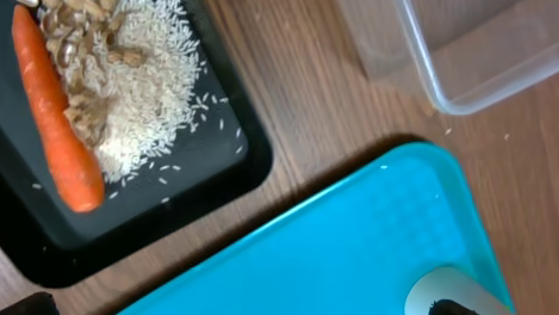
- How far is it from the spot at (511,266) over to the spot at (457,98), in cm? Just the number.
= 25.7
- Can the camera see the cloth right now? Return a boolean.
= False
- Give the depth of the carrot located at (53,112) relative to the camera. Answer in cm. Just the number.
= 23.3
